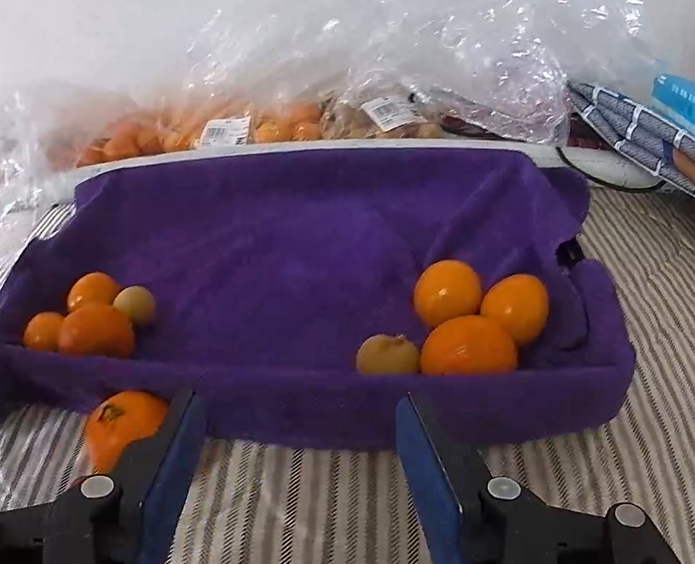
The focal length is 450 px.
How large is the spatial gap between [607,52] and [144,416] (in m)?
0.369

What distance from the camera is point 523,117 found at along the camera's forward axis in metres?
0.321

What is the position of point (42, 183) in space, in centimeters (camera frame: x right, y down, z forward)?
(-27.8, -9.3, 33.5)

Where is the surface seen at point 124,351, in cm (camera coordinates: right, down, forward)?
(-11.0, 3.5, 20.1)

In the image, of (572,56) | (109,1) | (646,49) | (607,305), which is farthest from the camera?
(109,1)

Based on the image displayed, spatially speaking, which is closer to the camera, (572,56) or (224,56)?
(572,56)

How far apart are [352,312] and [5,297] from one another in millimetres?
209

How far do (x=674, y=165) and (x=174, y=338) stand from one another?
0.378 m

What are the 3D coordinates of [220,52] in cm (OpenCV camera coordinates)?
(-12.7, -24.2, 41.2)

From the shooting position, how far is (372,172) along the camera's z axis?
0.320m

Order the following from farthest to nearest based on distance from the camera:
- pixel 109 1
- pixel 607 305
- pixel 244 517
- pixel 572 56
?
pixel 109 1
pixel 572 56
pixel 607 305
pixel 244 517

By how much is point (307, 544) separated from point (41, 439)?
0.149 meters

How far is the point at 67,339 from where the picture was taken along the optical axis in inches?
7.29

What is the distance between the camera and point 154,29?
1.338ft

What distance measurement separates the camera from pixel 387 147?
320mm

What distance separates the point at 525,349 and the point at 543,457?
54 millimetres

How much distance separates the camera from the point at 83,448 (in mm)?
181

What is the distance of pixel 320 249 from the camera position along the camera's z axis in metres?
0.276

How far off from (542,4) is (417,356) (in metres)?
0.288

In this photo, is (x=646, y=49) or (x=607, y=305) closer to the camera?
(x=607, y=305)

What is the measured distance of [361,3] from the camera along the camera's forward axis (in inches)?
15.09

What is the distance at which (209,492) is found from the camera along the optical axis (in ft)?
0.544

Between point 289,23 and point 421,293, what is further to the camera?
point 289,23
